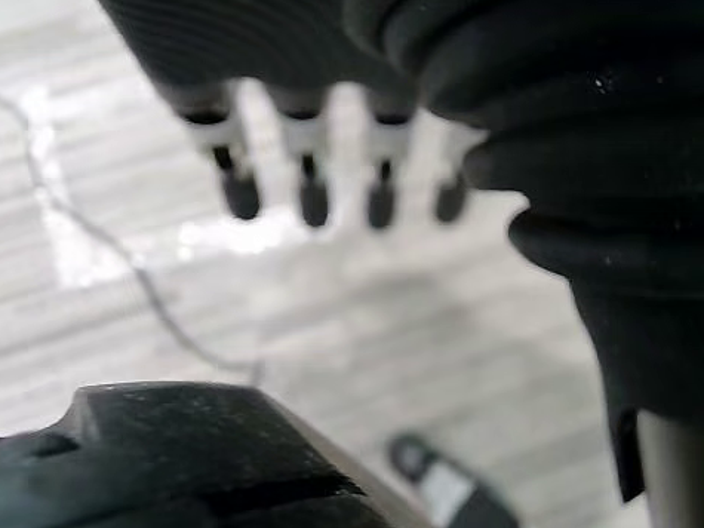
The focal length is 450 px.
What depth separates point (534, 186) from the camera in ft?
0.222

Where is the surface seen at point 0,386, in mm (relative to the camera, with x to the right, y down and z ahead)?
(-464, 161, 548)

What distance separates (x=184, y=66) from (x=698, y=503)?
12.2cm

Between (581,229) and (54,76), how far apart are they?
2.926ft

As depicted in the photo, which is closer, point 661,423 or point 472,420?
point 661,423

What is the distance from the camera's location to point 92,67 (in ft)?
2.421

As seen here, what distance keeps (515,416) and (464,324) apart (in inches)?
5.19

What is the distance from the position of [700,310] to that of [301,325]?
551 millimetres

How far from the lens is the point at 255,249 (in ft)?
2.079

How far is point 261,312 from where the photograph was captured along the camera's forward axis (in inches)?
23.57

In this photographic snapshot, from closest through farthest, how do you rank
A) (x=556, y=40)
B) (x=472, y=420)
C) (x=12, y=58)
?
(x=556, y=40) → (x=472, y=420) → (x=12, y=58)

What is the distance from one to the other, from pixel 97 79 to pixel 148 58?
2.556ft

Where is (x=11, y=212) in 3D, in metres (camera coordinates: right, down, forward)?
(-0.505, -0.076, 0.641)

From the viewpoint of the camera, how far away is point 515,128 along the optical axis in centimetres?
6.6

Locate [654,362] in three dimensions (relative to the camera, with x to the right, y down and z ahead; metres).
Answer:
(0.044, 0.015, 0.066)

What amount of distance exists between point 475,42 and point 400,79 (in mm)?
49

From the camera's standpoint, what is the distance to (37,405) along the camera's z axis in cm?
54.0

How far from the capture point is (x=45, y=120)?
699 millimetres

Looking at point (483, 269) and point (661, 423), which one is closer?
point (661, 423)

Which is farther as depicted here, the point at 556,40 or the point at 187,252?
the point at 187,252

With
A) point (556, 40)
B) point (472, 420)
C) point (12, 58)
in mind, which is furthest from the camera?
point (12, 58)

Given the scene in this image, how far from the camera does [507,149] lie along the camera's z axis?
0.224 feet

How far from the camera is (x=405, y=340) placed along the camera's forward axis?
59.4 cm
